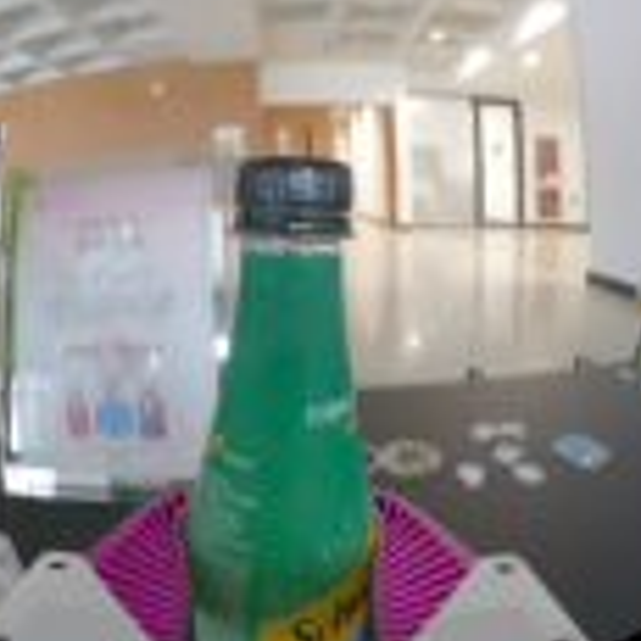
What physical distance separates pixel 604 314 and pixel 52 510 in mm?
3045

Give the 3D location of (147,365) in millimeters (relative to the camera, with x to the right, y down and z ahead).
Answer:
(-155, 41, 419)

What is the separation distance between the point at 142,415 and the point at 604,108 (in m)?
3.55

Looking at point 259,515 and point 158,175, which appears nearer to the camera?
point 259,515

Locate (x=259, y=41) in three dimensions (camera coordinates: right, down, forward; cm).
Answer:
(-73.7, -361.6, 557.0)

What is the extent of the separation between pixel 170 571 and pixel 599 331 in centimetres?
276.8

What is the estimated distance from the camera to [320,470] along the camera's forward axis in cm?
10.0

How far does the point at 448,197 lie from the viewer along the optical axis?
245.90 inches

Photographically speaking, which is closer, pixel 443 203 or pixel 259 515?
pixel 259 515

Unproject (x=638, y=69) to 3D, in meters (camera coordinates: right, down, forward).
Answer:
(2.074, -1.541, 2.270)

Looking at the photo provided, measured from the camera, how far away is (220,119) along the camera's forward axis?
6.10 m

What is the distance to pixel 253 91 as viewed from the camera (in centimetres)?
613.0

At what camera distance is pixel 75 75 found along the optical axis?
18.709 ft

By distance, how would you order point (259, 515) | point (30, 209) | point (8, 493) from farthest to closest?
point (30, 209) > point (8, 493) > point (259, 515)

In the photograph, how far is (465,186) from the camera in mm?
6197

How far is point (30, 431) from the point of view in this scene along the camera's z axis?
40.1 cm

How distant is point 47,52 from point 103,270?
22.042 ft

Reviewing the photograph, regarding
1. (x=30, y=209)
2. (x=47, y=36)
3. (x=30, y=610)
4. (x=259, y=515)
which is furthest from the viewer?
(x=47, y=36)

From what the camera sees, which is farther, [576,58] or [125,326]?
[576,58]

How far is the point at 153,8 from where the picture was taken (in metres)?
4.07

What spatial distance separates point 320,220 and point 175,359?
355 millimetres

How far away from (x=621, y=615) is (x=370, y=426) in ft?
1.25

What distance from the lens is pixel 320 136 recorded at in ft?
21.07
